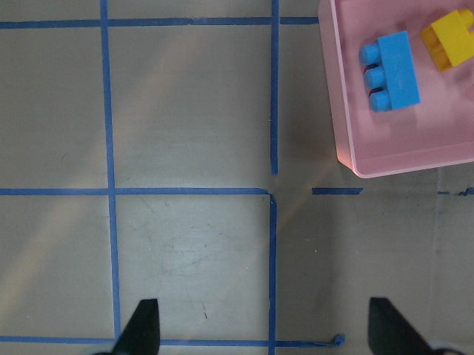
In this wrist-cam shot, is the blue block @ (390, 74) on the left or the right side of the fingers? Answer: Should be right.
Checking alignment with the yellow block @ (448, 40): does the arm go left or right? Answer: From what I can see, right.
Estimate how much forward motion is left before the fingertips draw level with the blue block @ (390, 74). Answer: Something like 12.1 inches.
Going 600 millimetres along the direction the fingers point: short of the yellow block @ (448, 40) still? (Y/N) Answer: N
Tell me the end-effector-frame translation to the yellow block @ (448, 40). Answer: The gripper should go 10.0 inches to the right, 8.0 inches up and 12.0 inches forward.
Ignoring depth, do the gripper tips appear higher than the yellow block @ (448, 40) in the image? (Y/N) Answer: N.
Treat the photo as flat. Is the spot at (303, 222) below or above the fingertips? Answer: The spot at (303, 222) appears above the fingertips in the photo.
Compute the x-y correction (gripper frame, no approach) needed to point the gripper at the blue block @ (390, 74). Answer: The alignment correction needed for the blue block @ (390, 74) in gripper coordinates is 7.2 inches to the right and 6.3 inches up.
